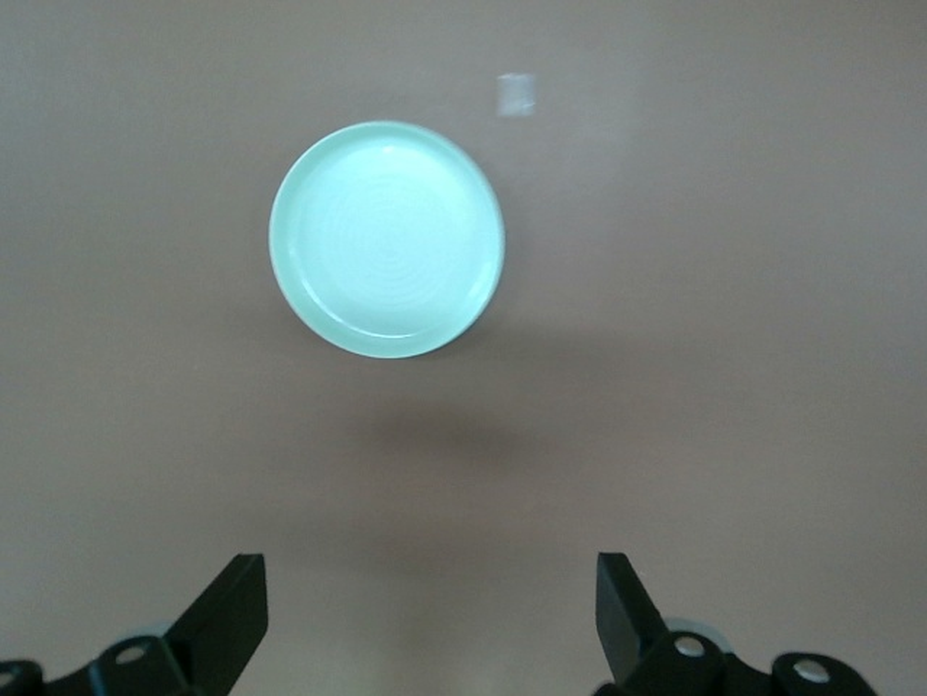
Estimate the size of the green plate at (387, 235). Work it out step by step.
Physical span ~ 18.5 cm
Edge pixels: (386, 122), (386, 357)
Span in pixels = 357 - 122 = 235 px
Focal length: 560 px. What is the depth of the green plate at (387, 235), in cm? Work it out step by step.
Depth = focal length * physical span / span in pixels = 560 * 18.5 / 235 = 44.1 cm
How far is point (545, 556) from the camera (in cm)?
52.8
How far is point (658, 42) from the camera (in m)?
0.420
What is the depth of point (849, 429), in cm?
49.2
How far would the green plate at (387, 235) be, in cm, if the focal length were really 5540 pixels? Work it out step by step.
Depth = focal length * physical span / span in pixels = 5540 * 18.5 / 235 = 436.1 cm
